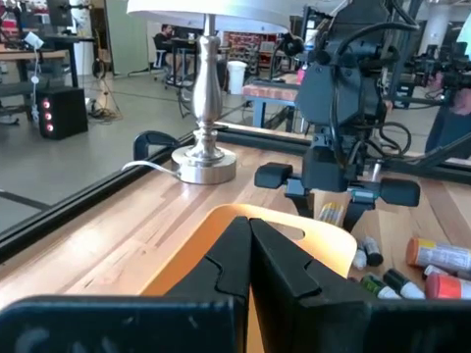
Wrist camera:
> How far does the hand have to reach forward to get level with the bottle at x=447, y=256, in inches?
8.6 in or so.
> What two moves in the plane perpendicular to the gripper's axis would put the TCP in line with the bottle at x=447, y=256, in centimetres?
Shift 25.0 cm to the right and 15.4 cm down.
